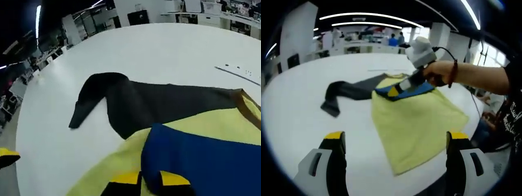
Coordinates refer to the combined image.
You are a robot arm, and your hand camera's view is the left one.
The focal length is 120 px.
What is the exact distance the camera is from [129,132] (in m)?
0.18

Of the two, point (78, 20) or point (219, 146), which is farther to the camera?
point (78, 20)

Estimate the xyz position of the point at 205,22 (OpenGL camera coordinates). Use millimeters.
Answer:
(1113, 1277, -1449)

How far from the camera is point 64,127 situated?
241 millimetres

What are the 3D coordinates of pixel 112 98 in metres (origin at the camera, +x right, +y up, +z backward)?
(-0.034, -0.001, -0.228)

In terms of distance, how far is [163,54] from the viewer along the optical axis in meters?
0.36

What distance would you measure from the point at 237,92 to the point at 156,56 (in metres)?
0.26

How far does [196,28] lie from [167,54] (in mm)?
449

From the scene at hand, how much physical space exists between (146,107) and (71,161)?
0.15 meters

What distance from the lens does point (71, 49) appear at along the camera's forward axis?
1.19 meters

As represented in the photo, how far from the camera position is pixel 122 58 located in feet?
1.39

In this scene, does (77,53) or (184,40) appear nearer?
(184,40)

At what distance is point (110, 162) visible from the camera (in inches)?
5.86

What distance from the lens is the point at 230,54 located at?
0.28 metres

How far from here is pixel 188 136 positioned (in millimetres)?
141

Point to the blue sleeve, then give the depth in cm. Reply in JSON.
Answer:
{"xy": [235, 169], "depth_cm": 8.4}

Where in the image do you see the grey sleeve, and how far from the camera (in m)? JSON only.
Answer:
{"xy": [146, 104], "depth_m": 0.205}

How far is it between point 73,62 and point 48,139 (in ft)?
1.77
